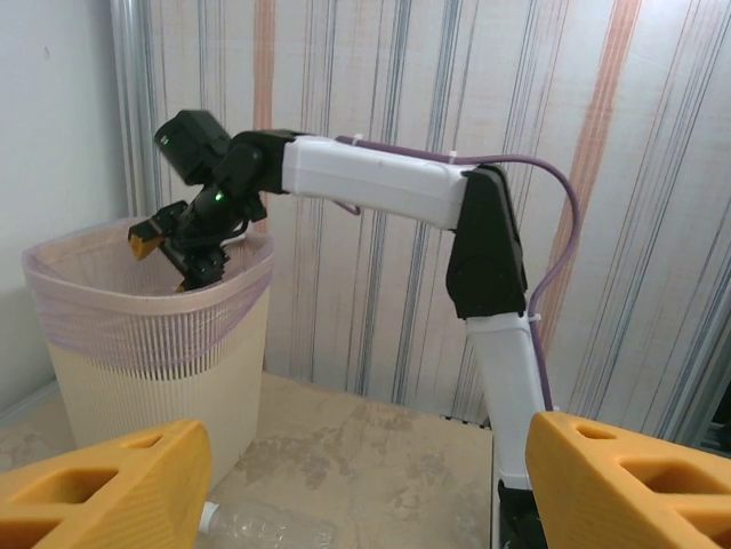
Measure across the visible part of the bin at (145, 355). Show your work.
Physical span: about 25.0 cm
Edge pixels: (47, 339), (262, 360)
Span in the image = sqrt((262 - 47)^2 + (360 - 339)^2) = 216 px
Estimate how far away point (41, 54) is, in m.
0.701
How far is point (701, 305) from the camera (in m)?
0.666
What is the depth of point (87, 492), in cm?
7.3
